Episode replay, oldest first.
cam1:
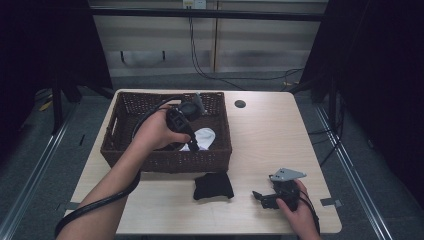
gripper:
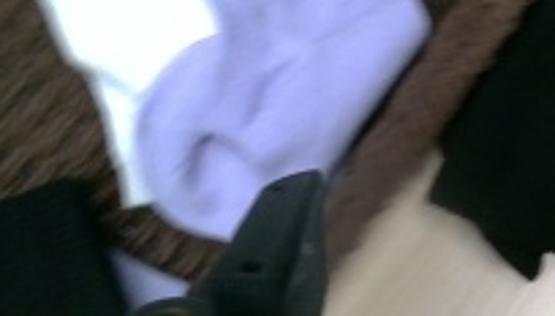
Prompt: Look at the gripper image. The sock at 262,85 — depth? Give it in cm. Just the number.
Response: 21.8

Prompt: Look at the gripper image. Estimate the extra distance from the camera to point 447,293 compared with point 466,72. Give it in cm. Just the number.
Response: 12.7

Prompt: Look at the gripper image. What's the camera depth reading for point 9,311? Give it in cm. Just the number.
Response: 23.4

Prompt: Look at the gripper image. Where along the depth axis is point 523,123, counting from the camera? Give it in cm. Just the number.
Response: 23.8

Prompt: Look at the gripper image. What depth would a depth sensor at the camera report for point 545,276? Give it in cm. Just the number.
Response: 26.0

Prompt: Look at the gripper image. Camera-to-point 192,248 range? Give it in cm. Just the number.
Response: 25.7

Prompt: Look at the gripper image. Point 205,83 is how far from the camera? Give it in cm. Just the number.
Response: 22.1

